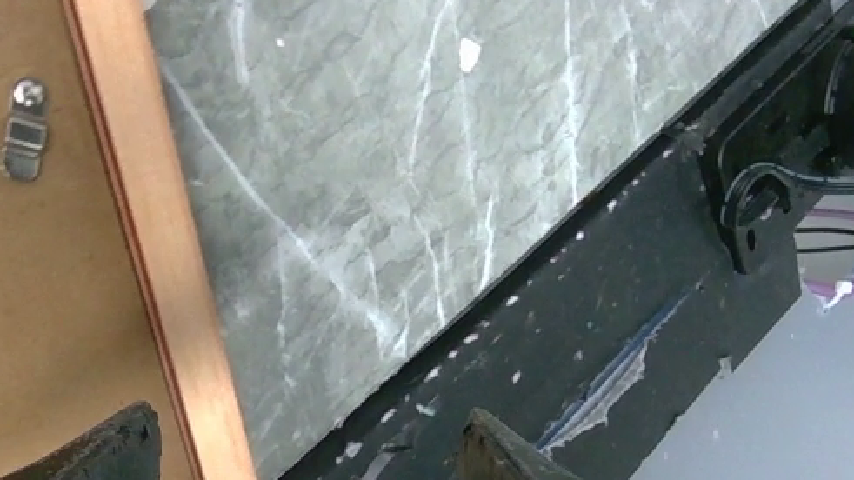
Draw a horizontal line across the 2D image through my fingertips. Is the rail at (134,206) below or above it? above
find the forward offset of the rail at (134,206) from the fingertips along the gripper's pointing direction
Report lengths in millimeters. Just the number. 50
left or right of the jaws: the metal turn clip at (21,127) left
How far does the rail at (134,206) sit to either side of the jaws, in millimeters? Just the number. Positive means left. 41
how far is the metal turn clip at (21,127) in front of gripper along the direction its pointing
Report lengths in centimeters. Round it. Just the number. 6
